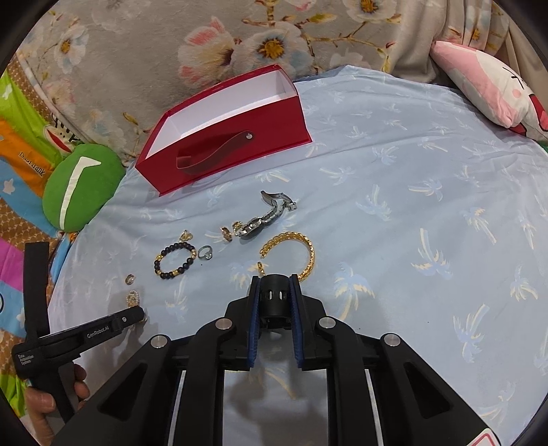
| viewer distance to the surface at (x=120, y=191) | 20 in |
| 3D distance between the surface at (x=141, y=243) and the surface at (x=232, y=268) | 8 in |
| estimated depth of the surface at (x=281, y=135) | 13 in |
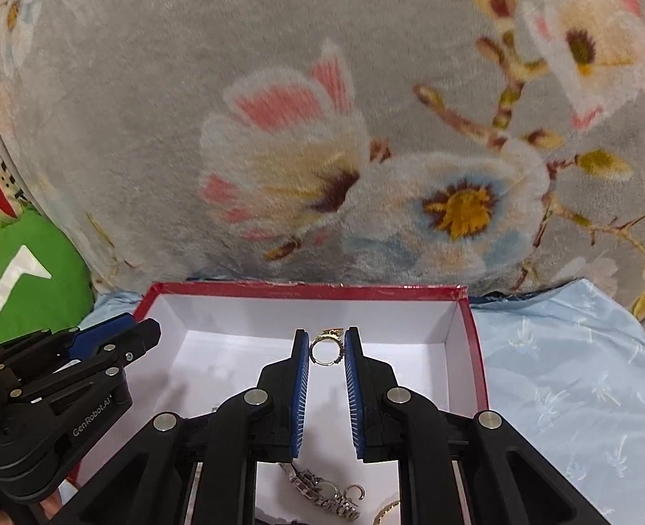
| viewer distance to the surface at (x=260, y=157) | 10 in |
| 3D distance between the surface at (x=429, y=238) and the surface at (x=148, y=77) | 12 in |
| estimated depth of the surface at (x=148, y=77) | 8 in |
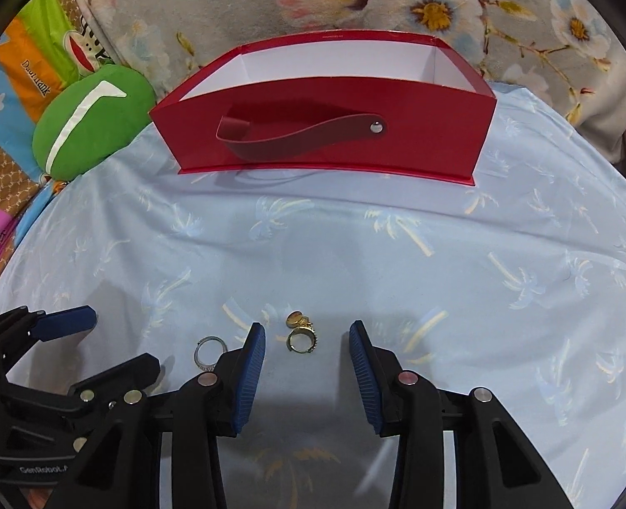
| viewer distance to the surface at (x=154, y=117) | 8 in |
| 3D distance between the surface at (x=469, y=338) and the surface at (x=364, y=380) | 3 in |
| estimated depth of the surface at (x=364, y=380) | 4 in |
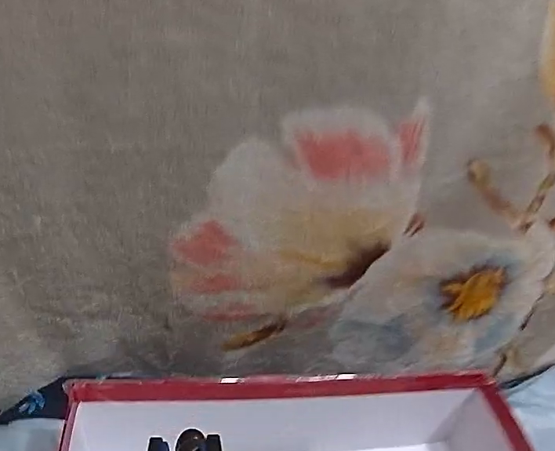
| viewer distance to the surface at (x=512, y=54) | 12 in |
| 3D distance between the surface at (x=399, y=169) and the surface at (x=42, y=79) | 9 in |
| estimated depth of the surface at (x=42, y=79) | 10 in |
